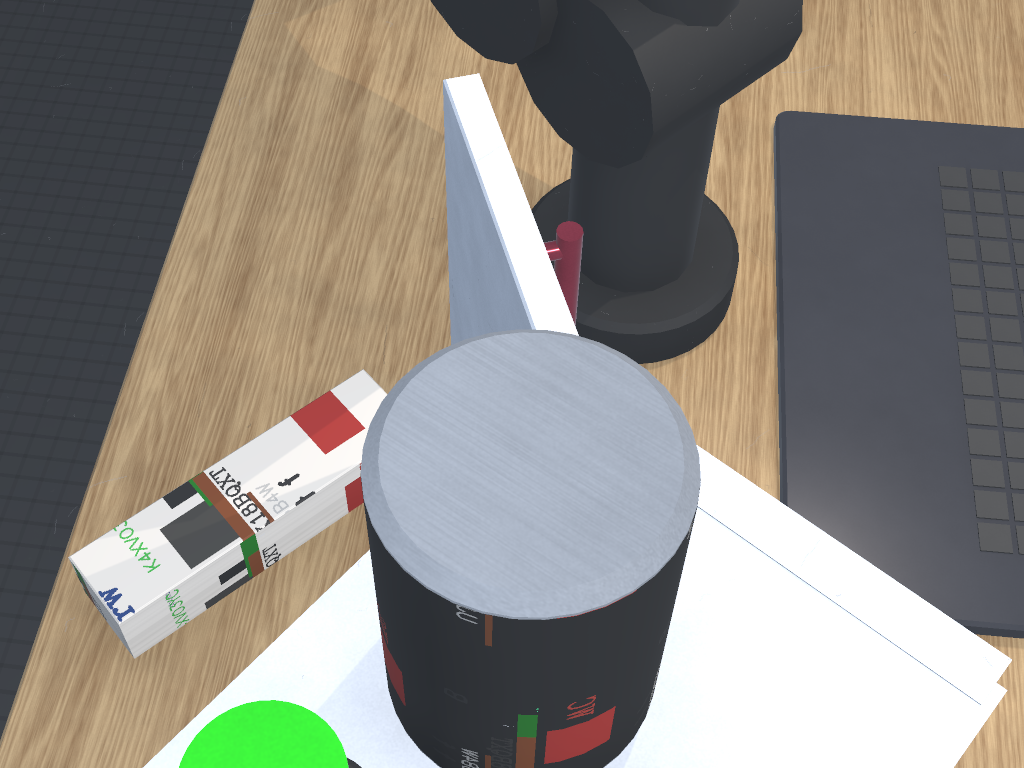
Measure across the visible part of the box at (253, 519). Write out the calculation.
Real span ≈ 5.6 cm
Edge pixels: (216, 463), (279, 558)
Span in the image = √((279 − 216)² + (558 − 463)²) = 114 px
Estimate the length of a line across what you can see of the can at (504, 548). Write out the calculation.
Real span ≈ 6.8 cm
Edge pixels: (370, 548), (687, 548)
Span in the image = 687 − 370 = 317 px
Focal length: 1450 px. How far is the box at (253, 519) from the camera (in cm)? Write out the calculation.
Depth = focal length × real span / span in the image = 1450 × 5.6 / 114 = 71.2 cm
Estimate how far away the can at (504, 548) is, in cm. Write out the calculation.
Depth = focal length × real span / span in the image = 1450 × 6.8 / 317 = 31.1 cm
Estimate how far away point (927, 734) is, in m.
0.393
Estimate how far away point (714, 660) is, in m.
0.404
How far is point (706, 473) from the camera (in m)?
0.440
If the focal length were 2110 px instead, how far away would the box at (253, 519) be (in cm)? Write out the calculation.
Depth = focal length × real span / span in the image = 2110 × 5.6 / 114 = 103.6 cm
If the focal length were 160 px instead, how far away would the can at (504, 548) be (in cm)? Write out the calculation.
Depth = focal length × real span / span in the image = 160 × 6.8 / 317 = 3.4 cm
